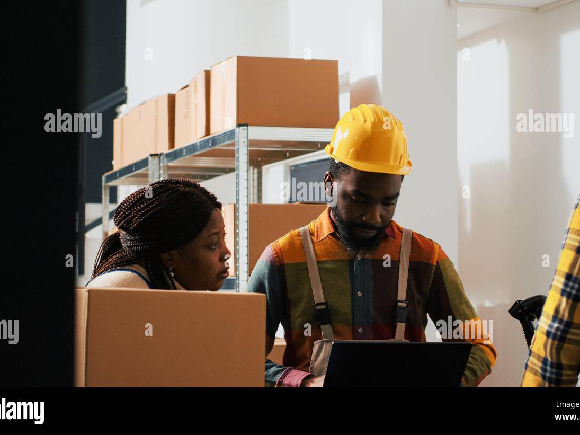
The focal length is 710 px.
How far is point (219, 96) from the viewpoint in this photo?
3.59 meters

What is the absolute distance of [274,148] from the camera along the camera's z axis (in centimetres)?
388

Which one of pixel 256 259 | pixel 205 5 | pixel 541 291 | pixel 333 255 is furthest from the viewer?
pixel 205 5

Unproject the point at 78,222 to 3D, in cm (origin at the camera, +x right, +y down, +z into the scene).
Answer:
(-22, 1, 73)

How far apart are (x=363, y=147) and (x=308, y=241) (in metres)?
0.31

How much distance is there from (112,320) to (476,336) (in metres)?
1.25

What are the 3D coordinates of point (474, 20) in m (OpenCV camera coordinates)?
(1.11, -1.18, 4.25)

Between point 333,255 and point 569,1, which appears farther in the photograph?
point 569,1

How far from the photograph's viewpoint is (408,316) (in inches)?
77.9

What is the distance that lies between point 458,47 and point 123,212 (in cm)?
365

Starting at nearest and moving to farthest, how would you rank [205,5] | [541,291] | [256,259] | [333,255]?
[333,255], [256,259], [541,291], [205,5]

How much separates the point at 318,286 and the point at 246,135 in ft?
5.27

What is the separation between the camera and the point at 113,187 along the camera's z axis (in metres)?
6.92

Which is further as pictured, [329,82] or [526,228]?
[526,228]

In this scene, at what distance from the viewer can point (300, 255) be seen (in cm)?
200

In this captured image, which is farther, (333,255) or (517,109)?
(517,109)

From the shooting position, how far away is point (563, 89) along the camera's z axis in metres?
4.00

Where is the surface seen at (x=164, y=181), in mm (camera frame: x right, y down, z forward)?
(-323, -93, 1846)

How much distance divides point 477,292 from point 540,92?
1.30m

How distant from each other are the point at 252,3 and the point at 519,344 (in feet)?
10.2

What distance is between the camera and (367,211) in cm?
199

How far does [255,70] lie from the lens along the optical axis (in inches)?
134

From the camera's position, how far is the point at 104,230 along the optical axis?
5.90 metres
